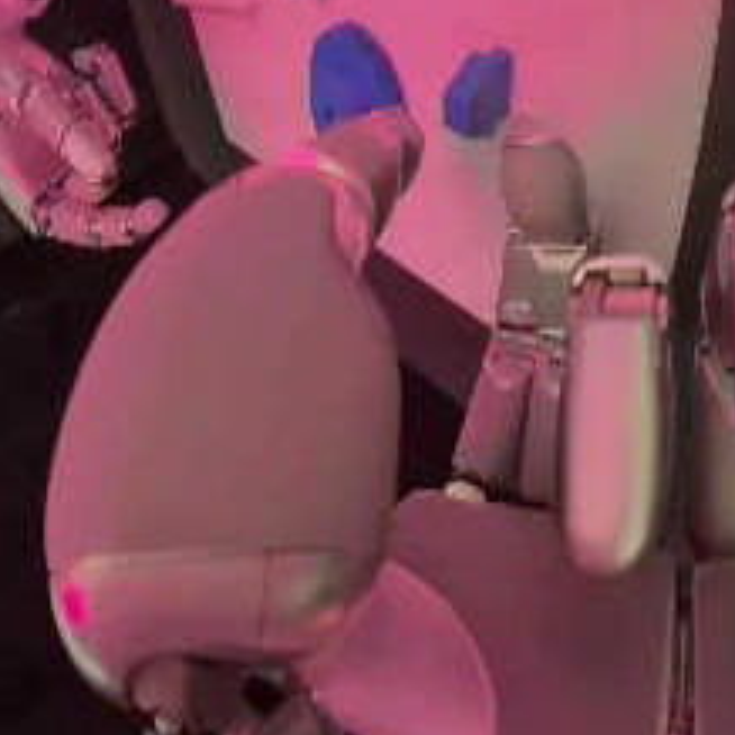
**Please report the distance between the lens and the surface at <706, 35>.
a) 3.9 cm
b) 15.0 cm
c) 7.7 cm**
c) 7.7 cm

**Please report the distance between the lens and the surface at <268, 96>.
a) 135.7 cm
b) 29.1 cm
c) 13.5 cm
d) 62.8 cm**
b) 29.1 cm

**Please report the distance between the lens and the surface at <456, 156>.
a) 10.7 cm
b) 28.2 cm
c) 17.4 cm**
c) 17.4 cm

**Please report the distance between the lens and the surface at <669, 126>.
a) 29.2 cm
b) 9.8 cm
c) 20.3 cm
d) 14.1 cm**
b) 9.8 cm

